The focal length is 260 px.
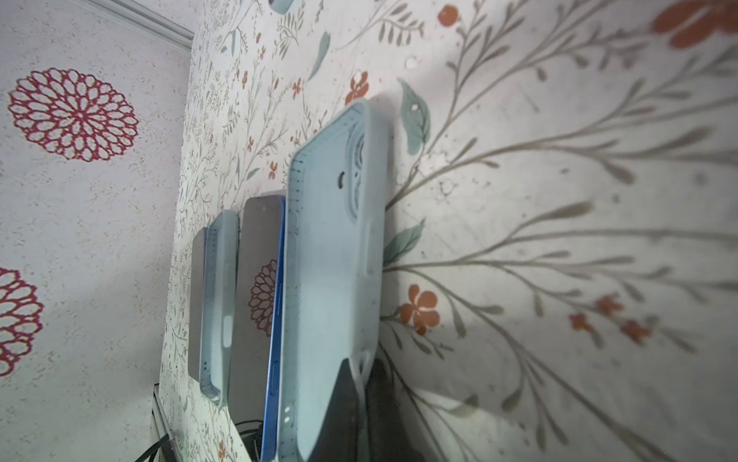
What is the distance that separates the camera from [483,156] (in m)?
0.077

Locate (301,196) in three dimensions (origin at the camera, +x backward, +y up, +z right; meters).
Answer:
(-0.150, 0.019, -0.039)

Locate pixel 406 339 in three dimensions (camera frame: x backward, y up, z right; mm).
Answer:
(-92, -35, 13)

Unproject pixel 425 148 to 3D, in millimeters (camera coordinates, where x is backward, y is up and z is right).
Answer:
(-92, 27, 20)

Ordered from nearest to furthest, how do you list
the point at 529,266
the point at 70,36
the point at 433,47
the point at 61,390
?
1. the point at 529,266
2. the point at 433,47
3. the point at 61,390
4. the point at 70,36

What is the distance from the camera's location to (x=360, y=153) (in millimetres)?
114

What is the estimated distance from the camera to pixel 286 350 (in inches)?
5.55

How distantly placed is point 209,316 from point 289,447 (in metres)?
0.176

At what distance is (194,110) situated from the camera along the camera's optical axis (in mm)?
479

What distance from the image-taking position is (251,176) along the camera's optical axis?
0.222 meters

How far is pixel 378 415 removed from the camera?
0.068 m

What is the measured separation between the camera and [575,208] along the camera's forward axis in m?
0.061

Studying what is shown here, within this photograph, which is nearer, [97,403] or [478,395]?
[478,395]

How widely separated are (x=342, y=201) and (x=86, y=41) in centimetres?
77.2

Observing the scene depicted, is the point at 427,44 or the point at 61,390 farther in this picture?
the point at 61,390

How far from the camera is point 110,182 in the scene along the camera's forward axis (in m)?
0.519

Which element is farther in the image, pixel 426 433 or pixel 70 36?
pixel 70 36

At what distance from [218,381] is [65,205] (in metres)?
0.517

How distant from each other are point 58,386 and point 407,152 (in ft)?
2.319

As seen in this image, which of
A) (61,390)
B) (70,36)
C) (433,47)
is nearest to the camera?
(433,47)

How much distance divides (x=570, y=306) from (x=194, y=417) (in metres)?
0.370

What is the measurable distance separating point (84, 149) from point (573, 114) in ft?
2.476

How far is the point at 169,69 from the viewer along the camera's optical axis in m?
0.610
